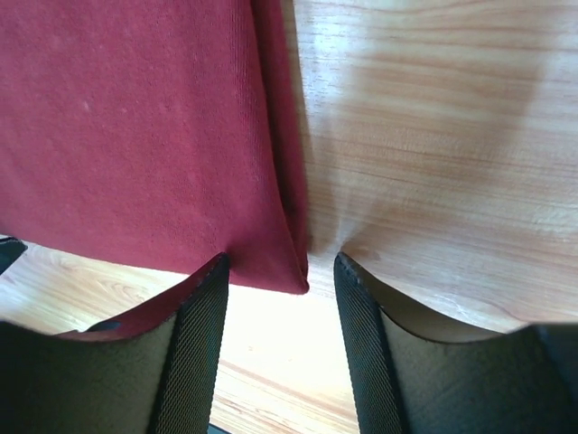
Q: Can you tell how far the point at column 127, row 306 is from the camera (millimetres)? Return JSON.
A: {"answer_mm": 263}
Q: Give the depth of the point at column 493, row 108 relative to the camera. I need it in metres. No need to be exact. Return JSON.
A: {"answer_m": 0.10}
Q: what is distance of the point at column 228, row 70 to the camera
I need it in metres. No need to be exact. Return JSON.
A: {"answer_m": 0.11}
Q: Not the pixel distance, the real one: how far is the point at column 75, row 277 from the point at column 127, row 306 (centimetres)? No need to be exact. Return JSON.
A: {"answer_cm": 5}
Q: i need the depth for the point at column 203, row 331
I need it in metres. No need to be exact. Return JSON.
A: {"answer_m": 0.10}
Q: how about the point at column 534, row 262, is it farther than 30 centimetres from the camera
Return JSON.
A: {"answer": false}
